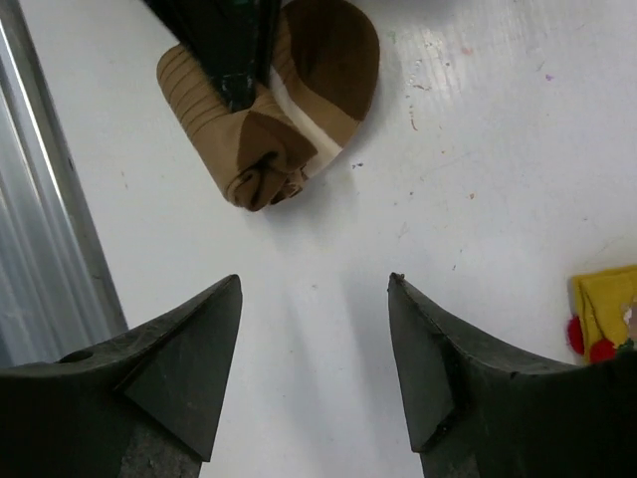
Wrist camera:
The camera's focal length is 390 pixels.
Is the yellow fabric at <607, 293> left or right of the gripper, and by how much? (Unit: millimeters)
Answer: Right by 142 millimeters.
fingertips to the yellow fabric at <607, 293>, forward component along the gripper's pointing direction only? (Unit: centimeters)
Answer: 1.9 centimeters.
